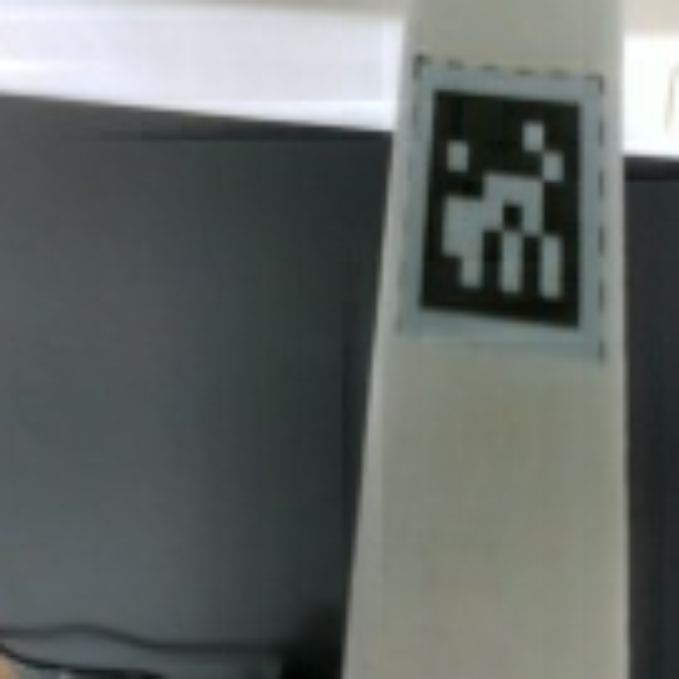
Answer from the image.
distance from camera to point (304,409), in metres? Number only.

0.318

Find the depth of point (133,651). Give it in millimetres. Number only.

473

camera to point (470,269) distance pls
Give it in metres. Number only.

0.101

